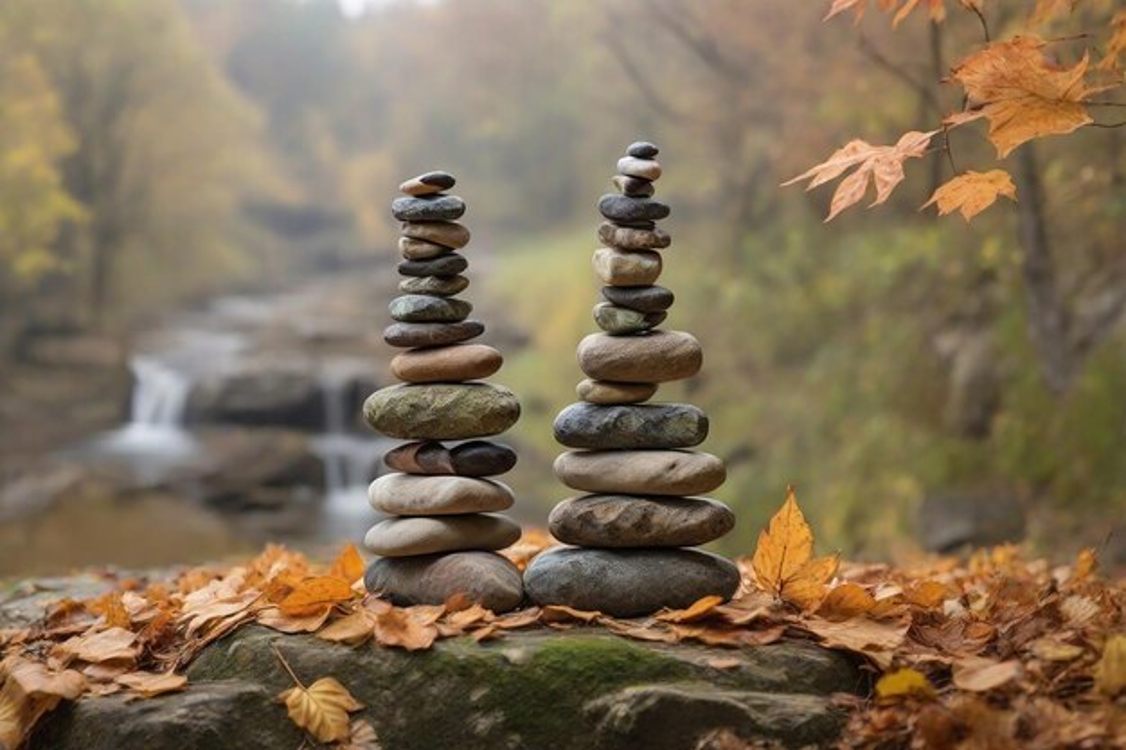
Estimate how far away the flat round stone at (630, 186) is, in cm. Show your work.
Endpoints: (613, 185), (655, 189)
Actual span ~ 13.0 cm
Span in the image = sqrt((655 - 613)**2 + (189 - 185)**2) = 42 px
Focal length ~ 1170 px
Distance from the camera = focal length * actual span / span in the image = 1170 * 13.0 / 42 = 362.1 cm
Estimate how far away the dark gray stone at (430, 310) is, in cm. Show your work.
Endpoints: (389, 308), (472, 308)
Actual span ~ 26.5 cm
Span in the image = 472 - 389 = 83 px
Distance from the camera = focal length * actual span / span in the image = 1170 * 26.5 / 83 = 373.6 cm
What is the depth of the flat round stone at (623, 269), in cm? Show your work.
Endpoints: (592, 262), (662, 269)
Actual span ~ 21.9 cm
Span in the image = sqrt((662 - 592)**2 + (269 - 262)**2) = 70 px
Distance from the camera = focal length * actual span / span in the image = 1170 * 21.9 / 70 = 366.0 cm
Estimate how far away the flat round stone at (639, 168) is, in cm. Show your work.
Endpoints: (616, 163), (661, 172)
Actual span ~ 14.0 cm
Span in the image = sqrt((661 - 616)**2 + (172 - 163)**2) = 46 px
Distance from the camera = focal length * actual span / span in the image = 1170 * 14.0 / 46 = 356.1 cm
